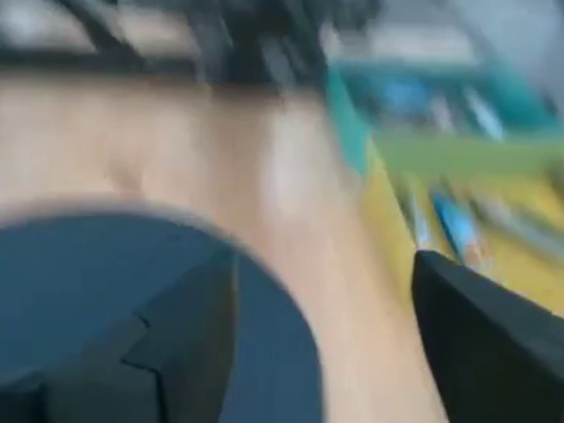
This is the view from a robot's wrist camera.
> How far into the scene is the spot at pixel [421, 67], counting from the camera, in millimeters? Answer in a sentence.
In this image, the depth of the spot at pixel [421, 67] is roughly 693 millimeters.
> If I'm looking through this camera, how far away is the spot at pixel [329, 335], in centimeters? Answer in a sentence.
The estimated depth of the spot at pixel [329, 335] from the camera is 41.3 centimeters.
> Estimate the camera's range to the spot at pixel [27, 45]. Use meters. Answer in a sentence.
The spot at pixel [27, 45] is at a depth of 0.630 meters.
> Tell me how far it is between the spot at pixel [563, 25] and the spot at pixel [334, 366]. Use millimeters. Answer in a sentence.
A string stretched from the spot at pixel [563, 25] to the spot at pixel [334, 366] would measure 3864 millimeters.
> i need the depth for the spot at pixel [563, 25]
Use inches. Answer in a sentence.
In this image, the depth of the spot at pixel [563, 25] is roughly 134.8 inches.
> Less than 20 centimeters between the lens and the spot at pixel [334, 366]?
nope
